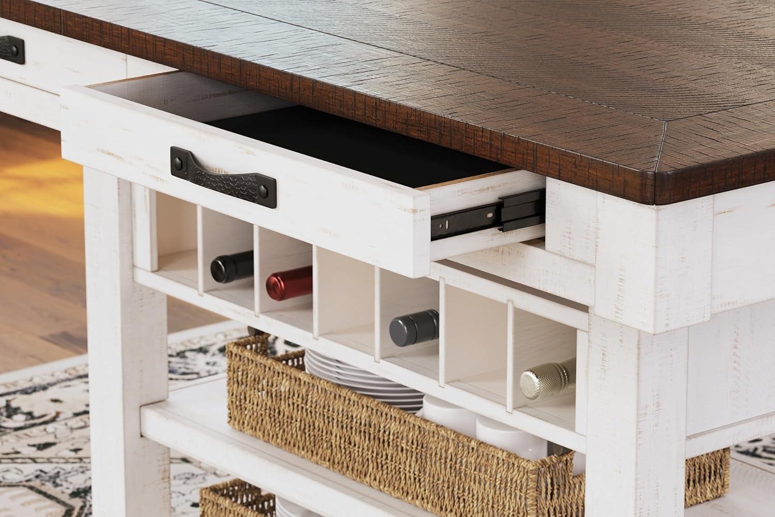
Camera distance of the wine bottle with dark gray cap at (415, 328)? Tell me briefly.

Maybe 1.92 m.

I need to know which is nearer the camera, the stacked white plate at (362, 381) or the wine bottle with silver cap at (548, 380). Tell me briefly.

the wine bottle with silver cap

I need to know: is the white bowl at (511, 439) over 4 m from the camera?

No.

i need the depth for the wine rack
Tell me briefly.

Looks like 2.05 m.

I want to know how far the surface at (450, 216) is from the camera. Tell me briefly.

Somewhere near 1.63 m.

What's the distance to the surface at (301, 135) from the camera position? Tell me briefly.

Roughly 1.97 m from the viewpoint.

